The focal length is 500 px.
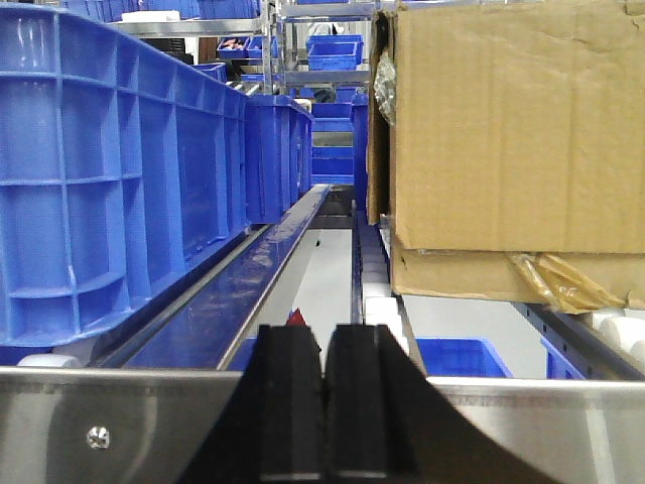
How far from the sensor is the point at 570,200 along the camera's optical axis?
324 mm

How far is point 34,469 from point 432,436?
0.14 meters

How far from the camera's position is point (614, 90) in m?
0.31

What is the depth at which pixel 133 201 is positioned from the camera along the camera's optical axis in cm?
30.6

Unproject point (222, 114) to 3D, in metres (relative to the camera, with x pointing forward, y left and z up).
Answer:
(0.498, 0.101, 0.113)

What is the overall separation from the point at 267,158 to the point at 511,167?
0.38m

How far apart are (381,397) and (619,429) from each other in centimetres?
13.9

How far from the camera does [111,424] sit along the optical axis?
0.591 ft

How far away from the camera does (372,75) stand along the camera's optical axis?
1.189 feet

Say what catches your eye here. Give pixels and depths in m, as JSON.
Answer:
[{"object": "cardboard box", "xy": [514, 132], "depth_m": 0.320}]

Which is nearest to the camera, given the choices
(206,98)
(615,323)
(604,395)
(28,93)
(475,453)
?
(475,453)

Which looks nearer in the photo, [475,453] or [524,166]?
[475,453]

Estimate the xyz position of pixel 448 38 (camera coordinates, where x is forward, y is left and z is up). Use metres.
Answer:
(0.319, -0.080, 0.120)

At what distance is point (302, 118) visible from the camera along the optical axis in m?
0.84

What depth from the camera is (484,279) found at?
0.35m

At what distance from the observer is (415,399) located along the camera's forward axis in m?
0.09

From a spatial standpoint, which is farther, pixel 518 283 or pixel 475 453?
pixel 518 283

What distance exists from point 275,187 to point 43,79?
42.6 centimetres
